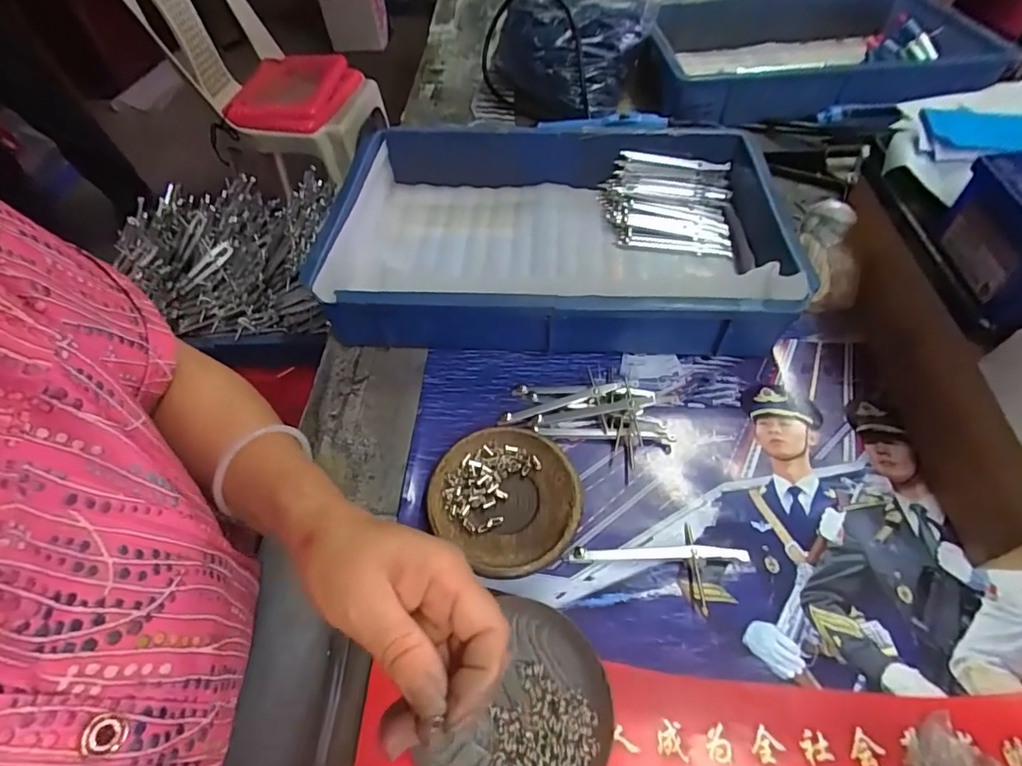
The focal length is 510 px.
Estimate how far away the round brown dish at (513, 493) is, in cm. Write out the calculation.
Edge pixels: (426, 502), (582, 502)
Physical span ≈ 11.7 cm
Span in the image = 582 − 426 = 156 px
Distance = focal length × physical span / span in the image = 510 × 11.7 / 156 = 38.2 cm
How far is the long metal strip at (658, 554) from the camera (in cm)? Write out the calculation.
Edge pixels: (571, 553), (748, 554)
Physical span ≈ 12.4 cm
Span in the image = √((748 − 571)² + (554 − 553)²) = 177 px
Distance = focal length × physical span / span in the image = 510 × 12.4 / 177 = 35.7 cm
